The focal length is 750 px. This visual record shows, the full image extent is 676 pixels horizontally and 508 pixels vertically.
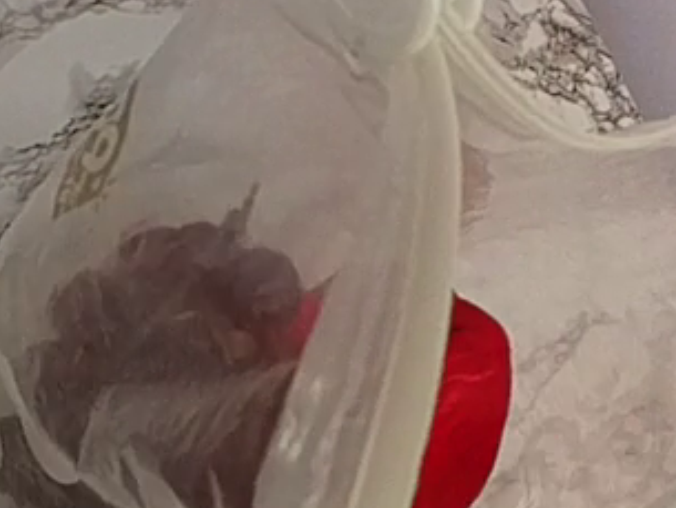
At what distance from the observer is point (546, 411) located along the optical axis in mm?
402

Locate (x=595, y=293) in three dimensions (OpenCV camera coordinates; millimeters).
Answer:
(161, 24, 451)

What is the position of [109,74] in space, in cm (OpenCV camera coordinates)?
(-10.2, -8.2, 32.0)

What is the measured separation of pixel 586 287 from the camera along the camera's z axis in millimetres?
448

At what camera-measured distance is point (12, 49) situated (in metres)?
0.298

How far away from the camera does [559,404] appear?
0.410 m

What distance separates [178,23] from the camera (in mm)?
349

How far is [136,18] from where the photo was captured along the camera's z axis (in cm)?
33.6

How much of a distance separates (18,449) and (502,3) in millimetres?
428

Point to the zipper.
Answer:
(415, 236)

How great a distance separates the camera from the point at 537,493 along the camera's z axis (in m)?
0.384

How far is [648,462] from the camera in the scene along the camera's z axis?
43.9 cm
